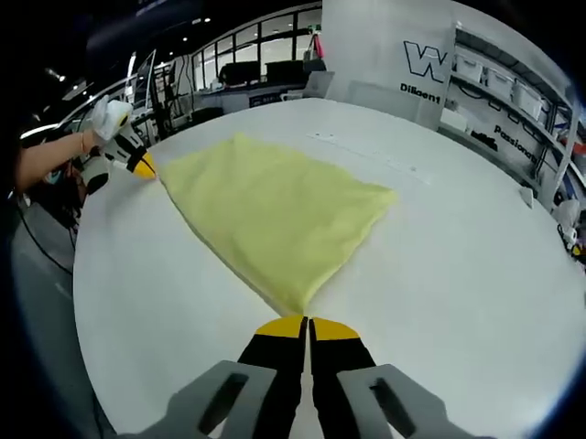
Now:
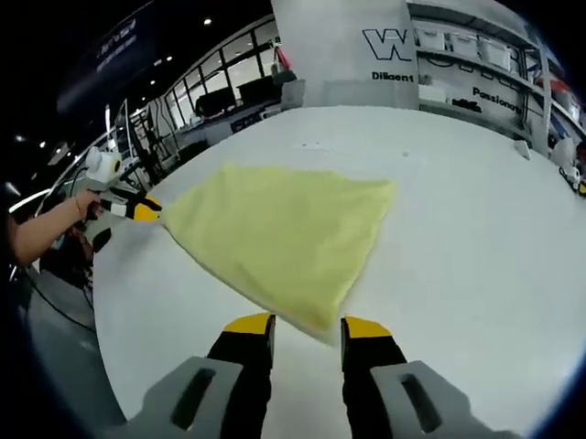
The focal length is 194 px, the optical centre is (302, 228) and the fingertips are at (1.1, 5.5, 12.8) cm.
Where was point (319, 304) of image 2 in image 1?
[297, 287]
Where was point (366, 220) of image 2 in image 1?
[360, 221]
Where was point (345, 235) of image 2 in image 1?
[337, 230]
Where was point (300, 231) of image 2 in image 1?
[295, 216]
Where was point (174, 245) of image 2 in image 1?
[169, 203]
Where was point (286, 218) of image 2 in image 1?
[284, 199]
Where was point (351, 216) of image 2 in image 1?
[346, 213]
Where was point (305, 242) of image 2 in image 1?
[297, 227]
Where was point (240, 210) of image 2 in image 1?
[241, 182]
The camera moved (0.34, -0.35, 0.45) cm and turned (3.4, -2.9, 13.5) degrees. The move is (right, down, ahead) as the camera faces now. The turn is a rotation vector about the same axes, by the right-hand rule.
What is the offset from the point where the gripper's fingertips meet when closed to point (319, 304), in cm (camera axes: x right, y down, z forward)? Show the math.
Match in image 1: (297, 287)
Lens distortion: small
With the camera's turn undone = (297, 287) rotated by (-3.4, 2.9, -13.5) degrees = (322, 298)
Disparity in y = 298 − 304 = -6 px, too small to triangulate
Depth by eye ≈ 14.8 cm
Right of the camera ≈ 1.4 cm
Down from the camera ≈ 6.2 cm
Offset = (right, down, depth) − fingertips = (1.4, 6.2, 14.8) − (1.1, 5.5, 12.8) = (0.3, 0.7, 2.0) cm
Is that point where the fingertips would close? no
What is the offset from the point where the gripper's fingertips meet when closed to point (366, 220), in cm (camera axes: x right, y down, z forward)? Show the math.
Match in image 1: (360, 221)
Lens distortion: small
With the camera's turn undone = (360, 221) rotated by (-3.4, 2.9, -13.5) degrees = (369, 218)
Disparity in x = 369 − 366 = 3 px, too small to triangulate
Depth by eye ≈ 20.0 cm
Right of the camera ≈ 6.9 cm
Down from the camera ≈ -0.8 cm
Offset = (right, down, depth) − fingertips = (6.9, -0.8, 20.0) − (1.1, 5.5, 12.8) = (5.8, -6.3, 7.2) cm
Is that point where the fingertips would close? no
